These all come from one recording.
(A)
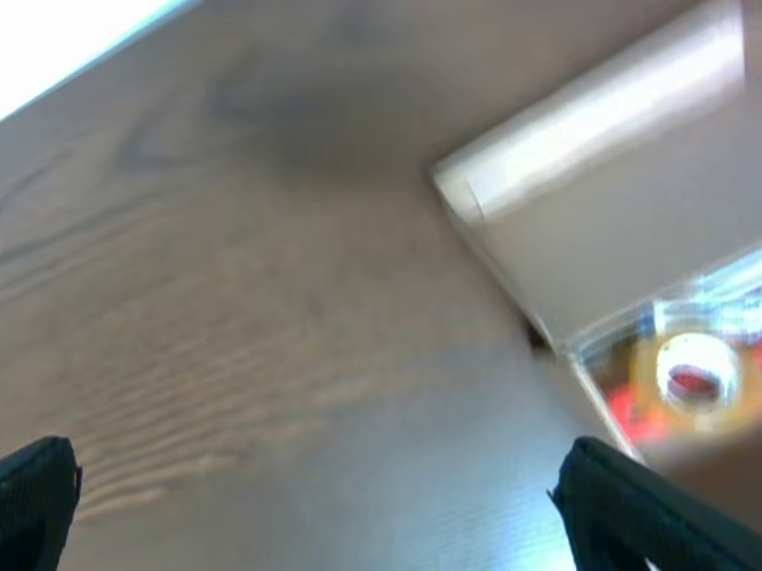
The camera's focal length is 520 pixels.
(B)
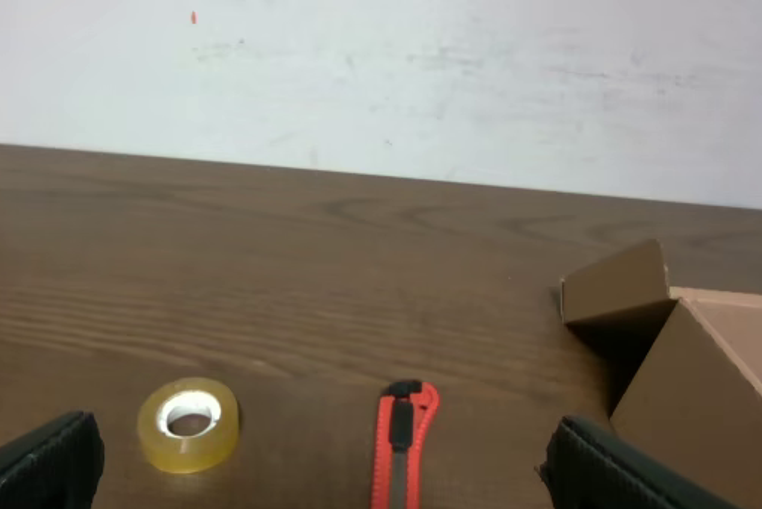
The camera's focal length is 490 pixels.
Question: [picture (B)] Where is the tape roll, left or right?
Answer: Left

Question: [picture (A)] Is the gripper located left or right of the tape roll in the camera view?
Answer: Left

